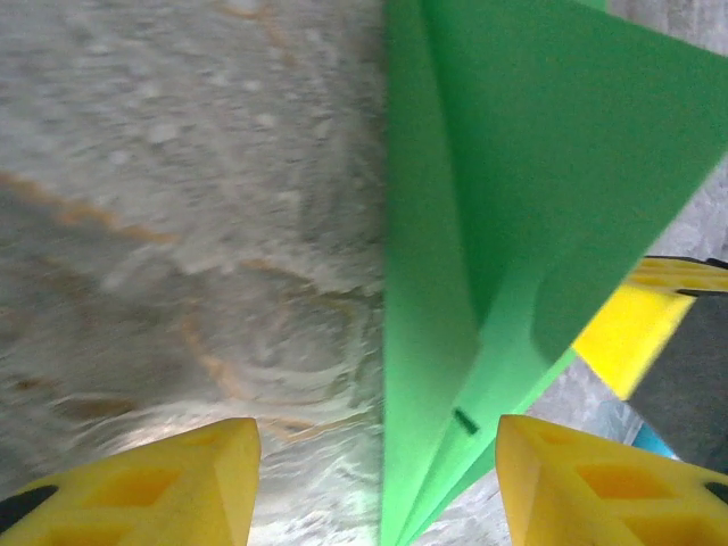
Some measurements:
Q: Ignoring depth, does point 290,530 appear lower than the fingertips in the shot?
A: yes
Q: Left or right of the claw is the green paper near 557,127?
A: right
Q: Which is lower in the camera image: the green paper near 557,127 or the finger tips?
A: the finger tips
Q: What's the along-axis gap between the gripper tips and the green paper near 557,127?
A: 2.6 centimeters
